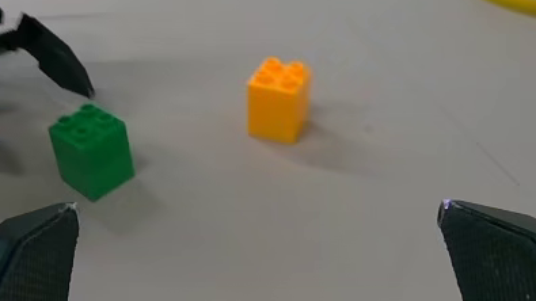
Tell me how wide the green cube at x=90, y=140 is. Give it in centimetres. Just the number.
4.4
